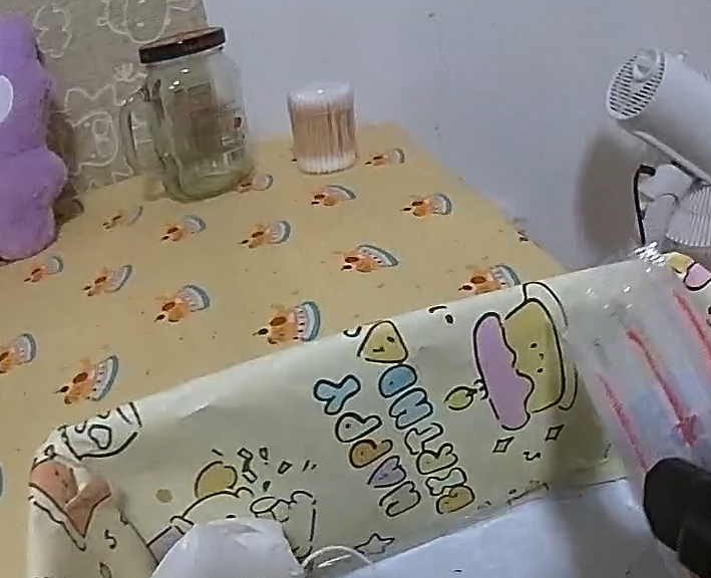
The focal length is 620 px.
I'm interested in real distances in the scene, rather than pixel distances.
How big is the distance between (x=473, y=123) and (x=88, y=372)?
51.9 centimetres

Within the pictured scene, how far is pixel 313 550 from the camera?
168mm

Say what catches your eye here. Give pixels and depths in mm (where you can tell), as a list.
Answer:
- yellow cartoon-print box (377,395): 154 mm
- cotton swab tub (324,128): 517 mm
- glass jar (197,116)

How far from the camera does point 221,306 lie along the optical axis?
1.181ft

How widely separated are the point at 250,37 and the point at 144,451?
1.736ft

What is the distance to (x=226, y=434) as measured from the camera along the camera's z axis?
5.64 inches

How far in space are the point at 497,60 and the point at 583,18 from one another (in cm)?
12.5

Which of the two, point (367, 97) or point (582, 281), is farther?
point (367, 97)

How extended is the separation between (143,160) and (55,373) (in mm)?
326

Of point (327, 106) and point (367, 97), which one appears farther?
point (367, 97)

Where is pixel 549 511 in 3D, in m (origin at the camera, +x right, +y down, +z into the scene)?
(0.066, 0.075, 0.194)

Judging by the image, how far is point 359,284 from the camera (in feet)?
1.187

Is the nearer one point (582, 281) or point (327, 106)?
point (582, 281)

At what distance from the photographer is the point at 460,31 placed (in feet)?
2.077

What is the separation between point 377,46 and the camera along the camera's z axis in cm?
61.8

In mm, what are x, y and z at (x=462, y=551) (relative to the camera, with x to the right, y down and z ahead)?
(34, 84, 184)

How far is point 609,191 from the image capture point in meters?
0.793

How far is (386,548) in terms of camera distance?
17.7 cm
